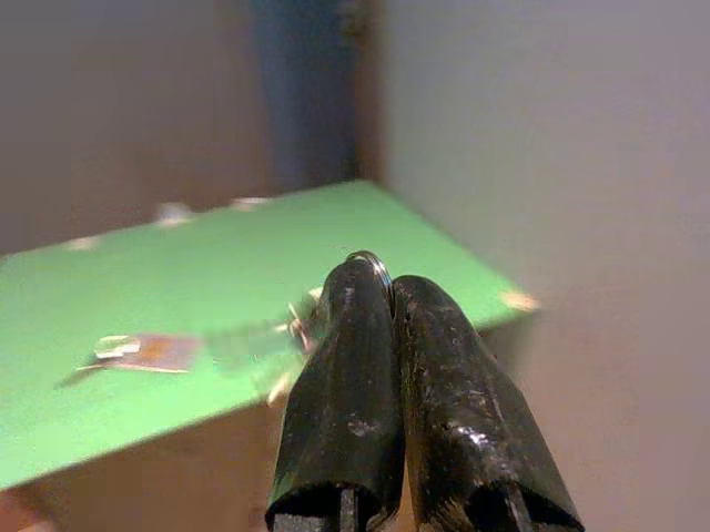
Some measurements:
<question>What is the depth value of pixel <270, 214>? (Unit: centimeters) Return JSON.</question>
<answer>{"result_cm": 80.7}</answer>
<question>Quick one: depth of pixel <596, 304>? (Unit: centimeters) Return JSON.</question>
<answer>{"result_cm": 42.7}</answer>
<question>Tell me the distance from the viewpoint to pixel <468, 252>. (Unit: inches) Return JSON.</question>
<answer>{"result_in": 24.1}</answer>
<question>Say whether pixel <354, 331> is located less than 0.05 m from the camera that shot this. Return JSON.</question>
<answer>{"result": false}</answer>
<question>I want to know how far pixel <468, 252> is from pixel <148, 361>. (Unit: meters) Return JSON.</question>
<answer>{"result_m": 0.414}</answer>
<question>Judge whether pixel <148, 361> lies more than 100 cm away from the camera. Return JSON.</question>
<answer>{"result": false}</answer>
